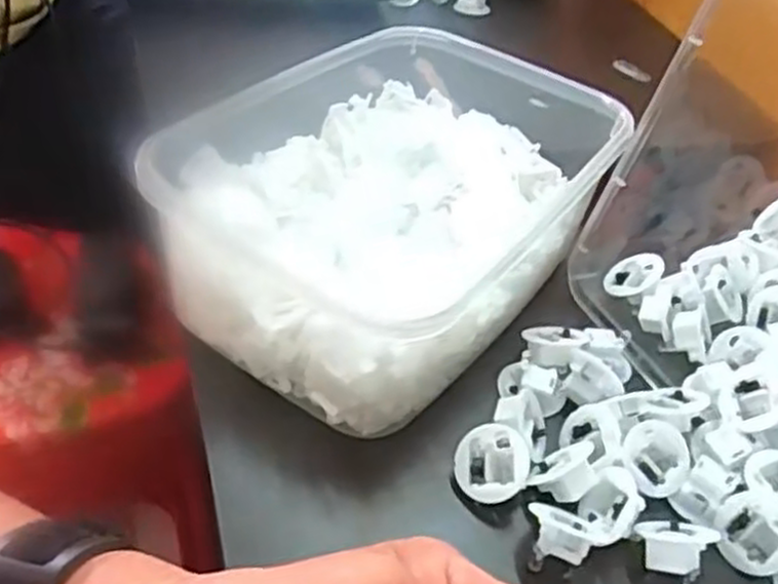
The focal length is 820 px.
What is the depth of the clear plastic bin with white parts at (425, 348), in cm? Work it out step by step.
Opposite edges: (485, 45), (254, 378)
True size ≈ 21.3 cm
Size in the image = √((485 - 254)² + (378 - 45)²) = 405 px
Distance = focal length · true size / size in the image = 820 · 21.3 / 405 = 43.1 cm
